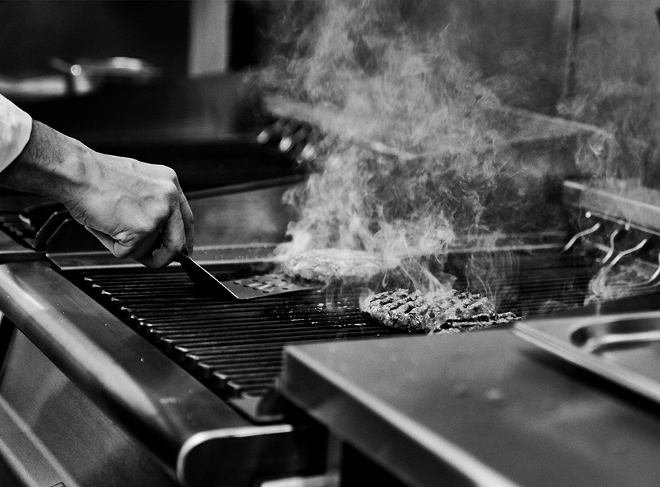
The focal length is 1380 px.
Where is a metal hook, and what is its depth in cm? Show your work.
Pixel: (579, 236)
Edge pixels: (561, 250), (599, 223)
Size in pixels = √((599 - 561)² + (250 - 223)²) = 47 px
True size ≈ 4.9 cm
Depth = focal length · true size / size in pixels = 1380 · 4.9 / 47 = 143.9 cm
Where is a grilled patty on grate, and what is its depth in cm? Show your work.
Pixel: (433, 310)
Edge pixels: (360, 306), (517, 317)
Size in pixels = √((517 - 360)² + (317 - 306)²) = 157 px
True size ≈ 13.4 cm
Depth = focal length · true size / size in pixels = 1380 · 13.4 / 157 = 117.8 cm
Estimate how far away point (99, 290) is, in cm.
127.3
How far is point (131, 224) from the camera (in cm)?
121.4
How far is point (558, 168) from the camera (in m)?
1.529
